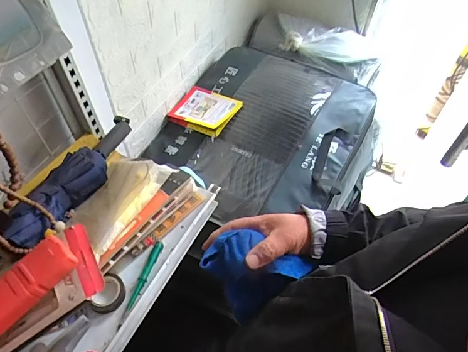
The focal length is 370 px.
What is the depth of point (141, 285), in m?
0.619
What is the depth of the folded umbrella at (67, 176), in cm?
69.7
